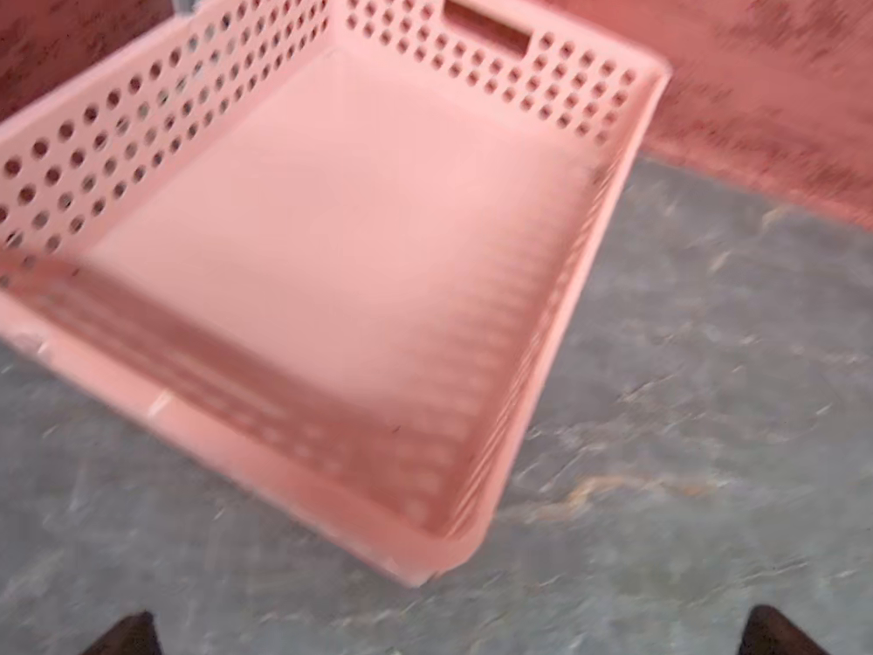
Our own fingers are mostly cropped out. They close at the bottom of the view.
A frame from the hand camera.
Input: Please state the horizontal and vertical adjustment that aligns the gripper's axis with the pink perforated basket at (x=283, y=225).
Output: Left: 9.5 centimeters, down: 3.0 centimeters
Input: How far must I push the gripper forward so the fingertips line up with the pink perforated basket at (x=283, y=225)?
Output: 27.7 centimeters
